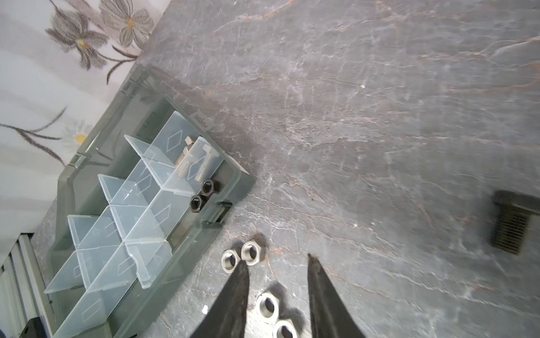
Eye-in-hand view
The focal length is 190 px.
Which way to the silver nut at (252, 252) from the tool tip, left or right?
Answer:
Left
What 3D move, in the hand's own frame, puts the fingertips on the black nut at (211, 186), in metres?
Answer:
0.087 m left, then 0.056 m down, then 0.157 m forward
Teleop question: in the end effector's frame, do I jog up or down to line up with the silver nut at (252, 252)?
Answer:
Down
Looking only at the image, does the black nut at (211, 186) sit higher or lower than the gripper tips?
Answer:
Higher
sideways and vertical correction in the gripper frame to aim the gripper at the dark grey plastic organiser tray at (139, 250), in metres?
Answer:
0.158 m left, then 0.098 m down
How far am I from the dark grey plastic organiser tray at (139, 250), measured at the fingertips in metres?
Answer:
0.209 m
